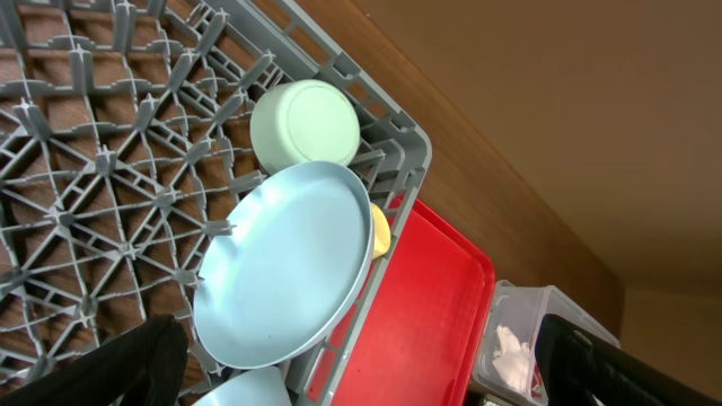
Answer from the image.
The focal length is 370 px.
How far back from the lens is pixel (306, 254)? [inches] Leave out the unit. 12.5
From this vantage point, how far off is pixel (131, 26)? [inches] Leave out the unit. 12.1
What is the distance between the camera and pixel (346, 333)? [inches] Leave out the unit. 14.6
between pixel (640, 123) and pixel (211, 46) which is further from camera pixel (640, 123)
Tell me how far into the scene pixel (249, 319) sits, measured from the camera. [inches] Leave out the unit. 12.2
how far between pixel (609, 77) and pixel (211, 46)
[inches] Leave out the unit. 19.2
